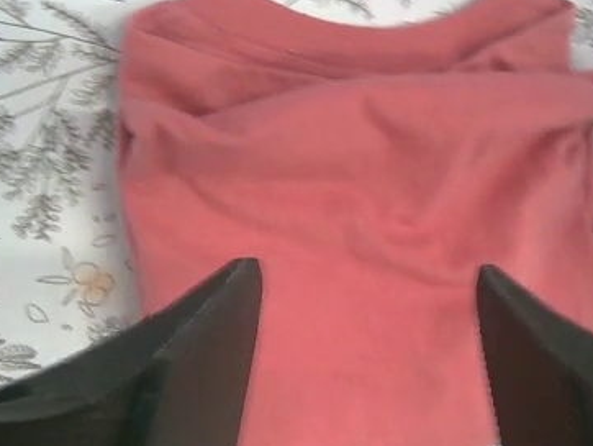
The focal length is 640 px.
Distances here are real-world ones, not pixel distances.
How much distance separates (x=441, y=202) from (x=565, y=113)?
7.4 cm

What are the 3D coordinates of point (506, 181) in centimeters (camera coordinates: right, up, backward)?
(10.3, 2.0, -30.6)

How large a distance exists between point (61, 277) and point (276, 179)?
0.297 feet

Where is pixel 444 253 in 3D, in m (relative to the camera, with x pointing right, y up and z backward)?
(0.069, -0.014, -0.293)

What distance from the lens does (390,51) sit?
297 mm

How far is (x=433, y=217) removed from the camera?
0.960 ft

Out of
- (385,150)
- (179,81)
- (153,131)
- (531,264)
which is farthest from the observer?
(531,264)

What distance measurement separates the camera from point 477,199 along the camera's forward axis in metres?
0.299

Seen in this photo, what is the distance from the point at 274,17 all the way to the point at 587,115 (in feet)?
0.517

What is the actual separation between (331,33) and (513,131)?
0.096 m

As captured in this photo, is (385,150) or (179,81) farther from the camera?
(385,150)

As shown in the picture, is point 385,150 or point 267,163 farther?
point 385,150

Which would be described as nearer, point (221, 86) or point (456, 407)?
point (221, 86)

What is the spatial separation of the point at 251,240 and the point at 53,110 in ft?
0.292

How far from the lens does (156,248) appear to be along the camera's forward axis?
0.241 m

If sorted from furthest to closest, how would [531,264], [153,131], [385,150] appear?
1. [531,264]
2. [385,150]
3. [153,131]

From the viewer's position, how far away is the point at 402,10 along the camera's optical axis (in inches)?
11.98

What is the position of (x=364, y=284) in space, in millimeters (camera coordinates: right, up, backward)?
(30, -26, -278)

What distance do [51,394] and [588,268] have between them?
1.024 feet

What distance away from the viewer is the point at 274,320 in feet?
0.858

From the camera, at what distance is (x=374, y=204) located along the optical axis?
283 millimetres

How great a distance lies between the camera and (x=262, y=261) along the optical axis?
0.860ft

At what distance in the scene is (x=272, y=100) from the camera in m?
0.240
